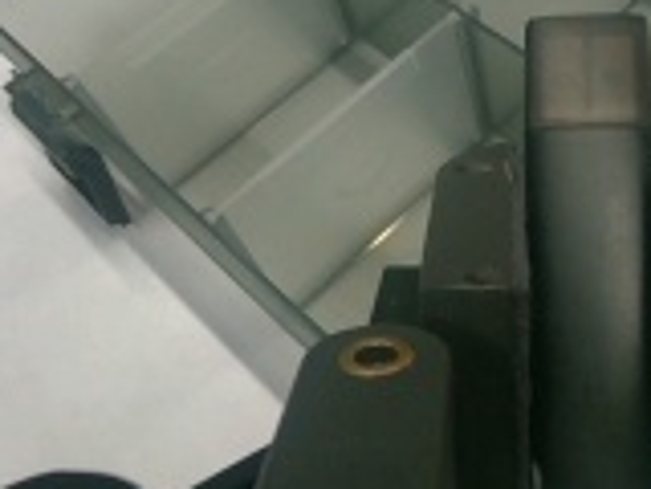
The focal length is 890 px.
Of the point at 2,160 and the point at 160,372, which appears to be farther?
the point at 2,160

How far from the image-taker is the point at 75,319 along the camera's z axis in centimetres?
21.2

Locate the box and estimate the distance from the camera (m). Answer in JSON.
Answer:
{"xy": [282, 59], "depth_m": 0.216}

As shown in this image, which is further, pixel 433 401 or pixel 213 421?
pixel 213 421

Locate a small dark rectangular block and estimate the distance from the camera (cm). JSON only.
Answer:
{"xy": [596, 120], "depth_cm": 10.7}

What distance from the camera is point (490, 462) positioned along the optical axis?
0.268 feet

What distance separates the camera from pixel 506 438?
8.1 cm

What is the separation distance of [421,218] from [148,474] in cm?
7.6

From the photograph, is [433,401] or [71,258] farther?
[71,258]

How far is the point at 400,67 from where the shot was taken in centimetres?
16.9

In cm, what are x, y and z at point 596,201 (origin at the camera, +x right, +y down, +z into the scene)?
(3.2, -0.5, 10.1)

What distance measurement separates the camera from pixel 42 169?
9.33 inches

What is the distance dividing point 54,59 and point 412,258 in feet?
0.323

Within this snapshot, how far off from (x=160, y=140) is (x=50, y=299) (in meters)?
0.044

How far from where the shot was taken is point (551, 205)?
10.2 centimetres

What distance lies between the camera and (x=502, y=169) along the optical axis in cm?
10.2

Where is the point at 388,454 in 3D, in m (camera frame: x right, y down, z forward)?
(0.005, 0.015, 0.064)

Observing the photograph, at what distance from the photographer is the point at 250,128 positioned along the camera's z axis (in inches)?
8.72

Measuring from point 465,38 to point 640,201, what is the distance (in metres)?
0.084
